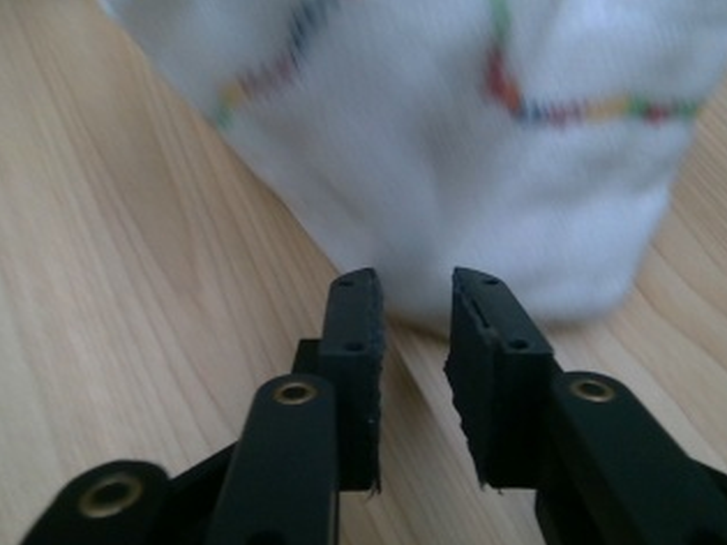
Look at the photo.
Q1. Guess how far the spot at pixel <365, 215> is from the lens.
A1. 10.1 cm

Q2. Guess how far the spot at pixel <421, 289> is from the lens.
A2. 10.3 cm

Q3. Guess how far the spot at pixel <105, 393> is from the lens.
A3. 11.4 cm

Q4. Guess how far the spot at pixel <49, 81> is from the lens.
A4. 14.6 cm

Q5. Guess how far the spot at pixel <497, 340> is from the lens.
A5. 7.5 cm

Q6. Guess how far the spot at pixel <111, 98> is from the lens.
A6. 14.6 cm

